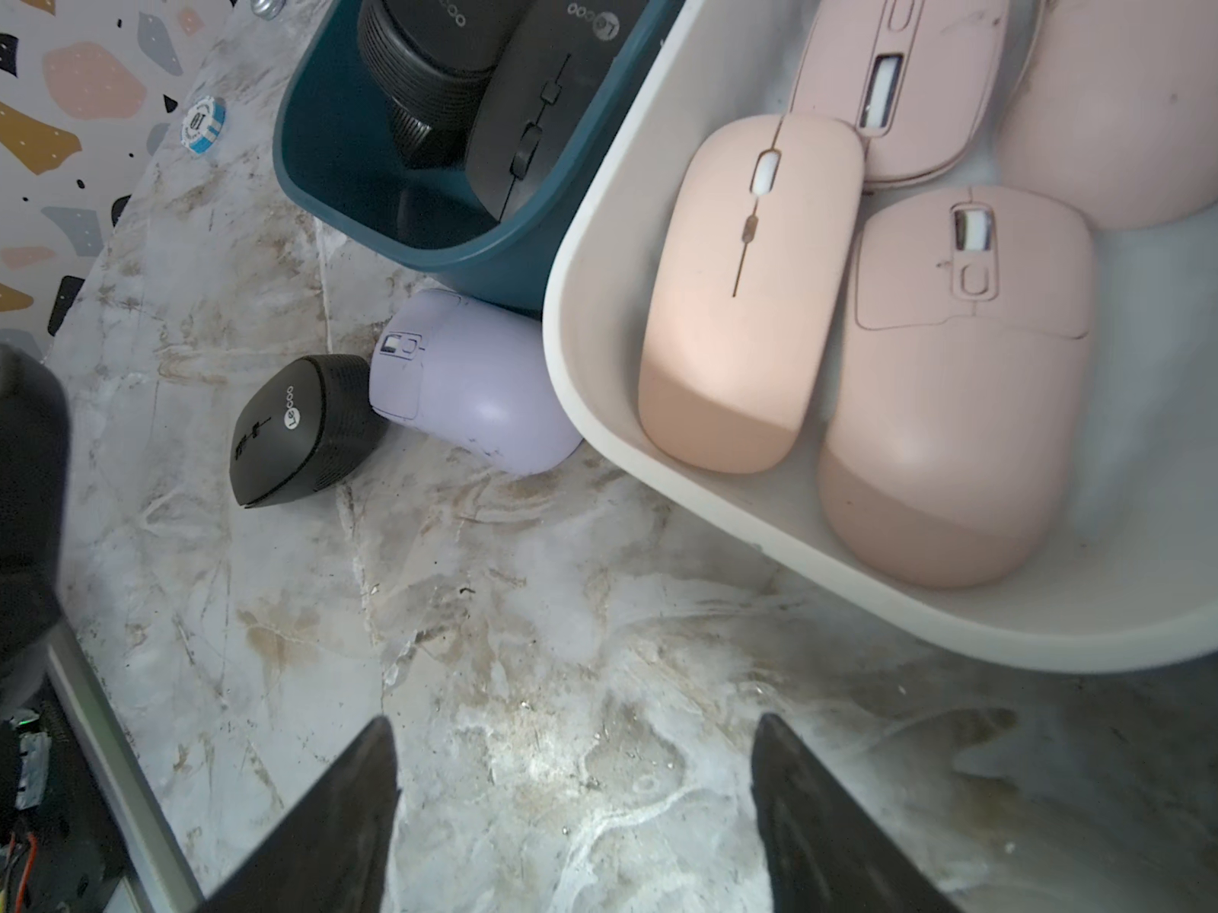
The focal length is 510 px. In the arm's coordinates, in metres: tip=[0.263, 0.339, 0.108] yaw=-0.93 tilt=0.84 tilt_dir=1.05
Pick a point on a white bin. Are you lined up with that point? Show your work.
White bin: pixel (1178, 559)
Spot straight below the gripper: (685, 690)
Offset right in the image ≈ 0.109 m
Offset up in the image ≈ 0.032 m
Image right, in the arm's axes = (cos(yaw), sin(yaw)) = (cos(-0.93), sin(-0.93)) = (0.598, -0.802)
Image up, in the arm's axes = (-sin(yaw), cos(yaw)) = (0.802, 0.598)
Move = offset right × image right + offset up × image up = 0.109 × (0.598, -0.802) + 0.032 × (0.802, 0.598) = (0.091, -0.068) m
Goal = tip + move = (0.263, 0.339) + (0.091, -0.068) = (0.354, 0.271) m
Length of the move = √(0.091² + (-0.068)²) = 0.114 m
Lined up (within 0.02 m)? 0.114 ≥ 0.02, so no
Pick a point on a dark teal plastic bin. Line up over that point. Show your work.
Dark teal plastic bin: pixel (412, 214)
Spot straight below the gripper: (685, 690)
Offset right in the image ≈ -0.126 m
Offset up in the image ≈ 0.210 m
Image right, in the arm's axes = (cos(yaw), sin(yaw)) = (cos(-0.93), sin(-0.93)) = (0.598, -0.802)
Image up, in the arm's axes = (-sin(yaw), cos(yaw)) = (0.802, 0.598)
Move = offset right × image right + offset up × image up = -0.126 × (0.598, -0.802) + 0.210 × (0.802, 0.598) = (0.093, 0.227) m
Goal = tip + move = (0.263, 0.339) + (0.093, 0.227) = (0.356, 0.566) m
Length of the move = √(0.093² + 0.227²) = 0.245 m
Already lined up (within 0.02 m)? 0.245 ≥ 0.02, so no
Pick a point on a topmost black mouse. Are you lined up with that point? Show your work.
Topmost black mouse: pixel (432, 46)
Spot straight below the gripper: (685, 690)
Offset right in the image ≈ -0.063 m
Offset up in the image ≈ 0.209 m
Image right, in the arm's axes = (cos(yaw), sin(yaw)) = (cos(-0.93), sin(-0.93)) = (0.598, -0.802)
Image up, in the arm's axes = (-sin(yaw), cos(yaw)) = (0.802, 0.598)
Move = offset right × image right + offset up × image up = -0.063 × (0.598, -0.802) + 0.209 × (0.802, 0.598) = (0.130, 0.176) m
Goal = tip + move = (0.263, 0.339) + (0.130, 0.176) = (0.393, 0.515) m
Length of the move = √(0.130² + 0.176²) = 0.219 m
Lined up (within 0.02 m)? 0.219 ≥ 0.02, so no
